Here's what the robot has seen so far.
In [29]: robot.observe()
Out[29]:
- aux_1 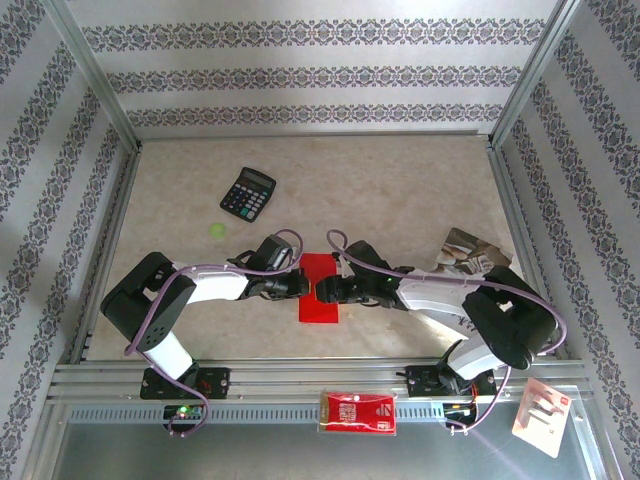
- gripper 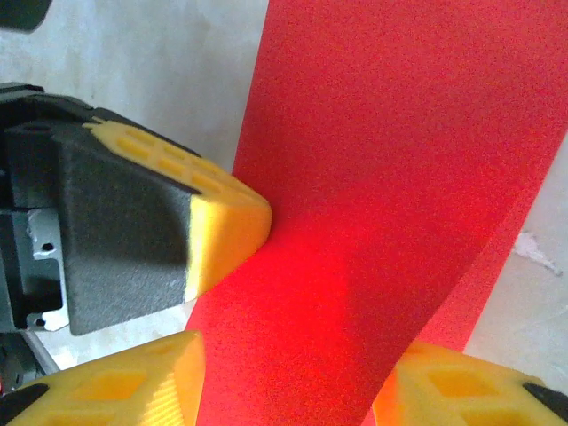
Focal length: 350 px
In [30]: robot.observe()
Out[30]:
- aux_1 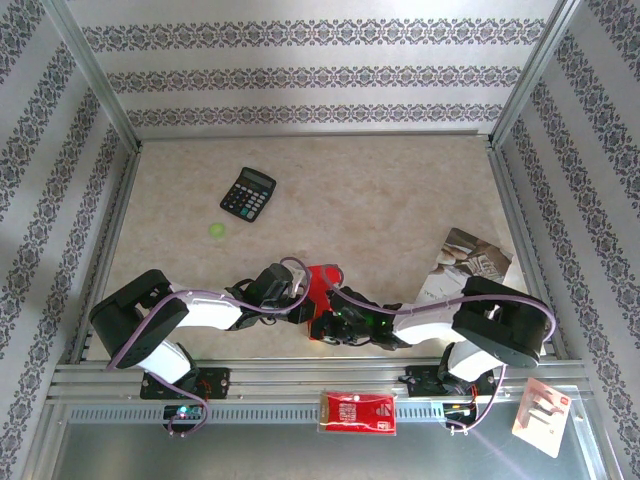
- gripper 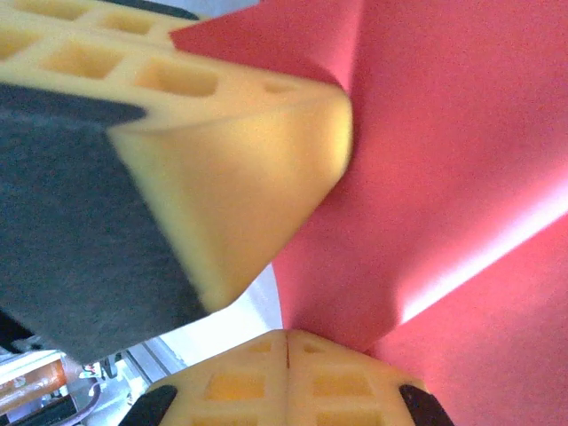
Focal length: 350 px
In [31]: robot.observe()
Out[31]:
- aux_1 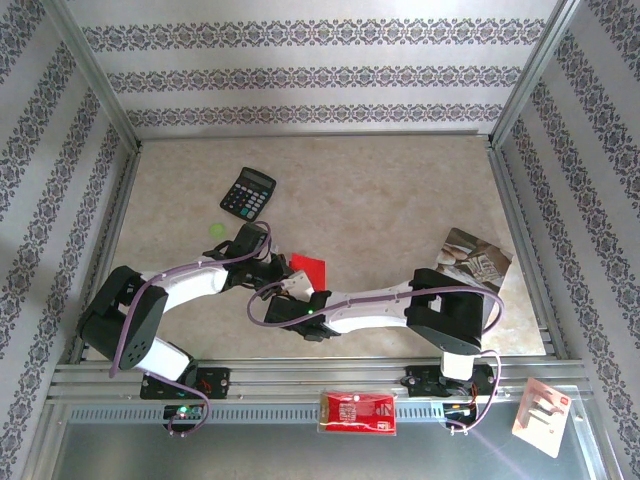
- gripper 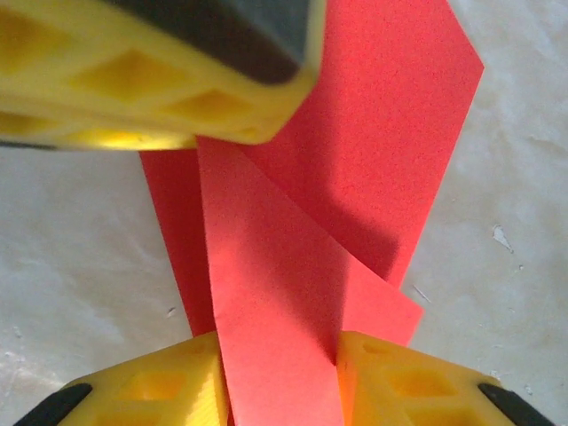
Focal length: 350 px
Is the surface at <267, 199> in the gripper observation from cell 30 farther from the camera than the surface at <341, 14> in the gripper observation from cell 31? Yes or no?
no
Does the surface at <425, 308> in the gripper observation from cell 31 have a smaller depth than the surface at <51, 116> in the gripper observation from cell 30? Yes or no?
no
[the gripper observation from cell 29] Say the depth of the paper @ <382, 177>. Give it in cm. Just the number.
10.6
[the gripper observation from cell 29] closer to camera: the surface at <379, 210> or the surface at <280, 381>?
surface at <379, 210>
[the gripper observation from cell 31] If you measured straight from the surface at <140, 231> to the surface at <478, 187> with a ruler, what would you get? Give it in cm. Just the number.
12.4
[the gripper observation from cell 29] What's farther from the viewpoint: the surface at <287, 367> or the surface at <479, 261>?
surface at <287, 367>
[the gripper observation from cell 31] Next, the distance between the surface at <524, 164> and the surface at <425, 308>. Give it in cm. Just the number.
7.4
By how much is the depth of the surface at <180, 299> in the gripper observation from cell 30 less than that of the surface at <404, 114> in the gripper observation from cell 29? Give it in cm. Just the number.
4.8
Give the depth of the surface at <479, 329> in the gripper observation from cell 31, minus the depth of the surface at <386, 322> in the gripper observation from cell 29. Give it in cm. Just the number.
2.4
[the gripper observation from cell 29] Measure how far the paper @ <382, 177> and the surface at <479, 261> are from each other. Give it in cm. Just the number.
3.5
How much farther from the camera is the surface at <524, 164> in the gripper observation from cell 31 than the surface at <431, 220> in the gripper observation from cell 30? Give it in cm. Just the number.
8.3
